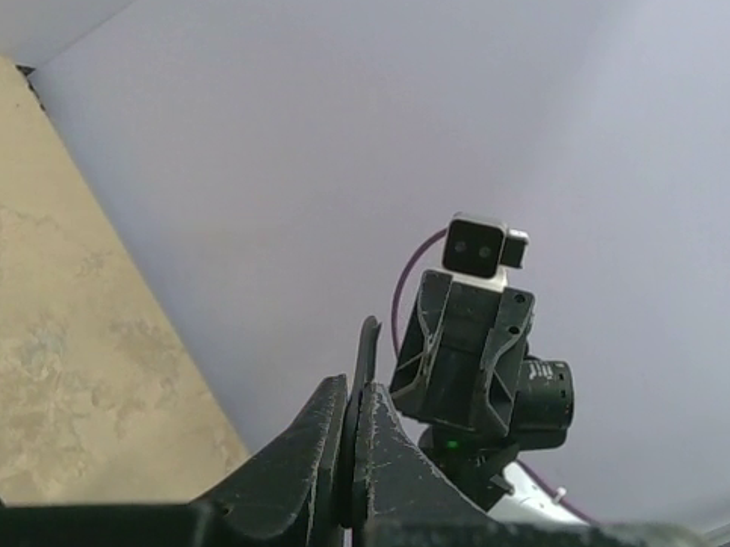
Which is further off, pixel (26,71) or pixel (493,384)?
pixel (26,71)
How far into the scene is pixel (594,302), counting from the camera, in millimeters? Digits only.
779
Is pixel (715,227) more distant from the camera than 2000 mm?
Nope
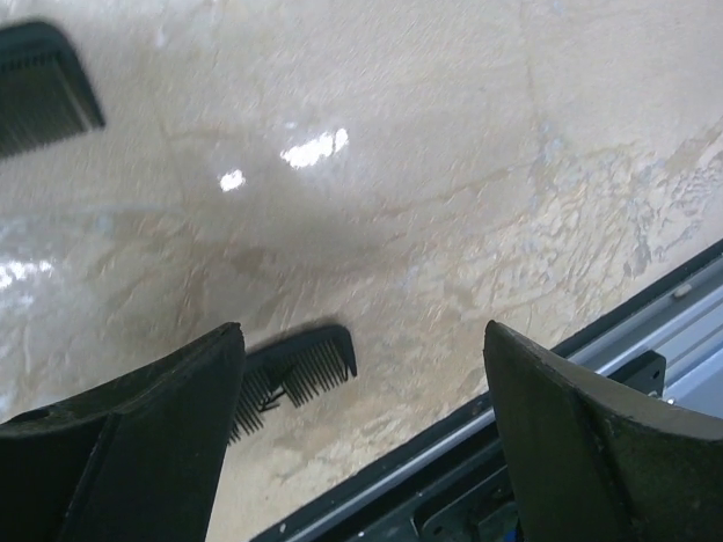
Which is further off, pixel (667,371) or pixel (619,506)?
pixel (667,371)
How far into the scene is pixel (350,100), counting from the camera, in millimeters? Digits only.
153
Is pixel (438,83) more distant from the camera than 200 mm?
Nope
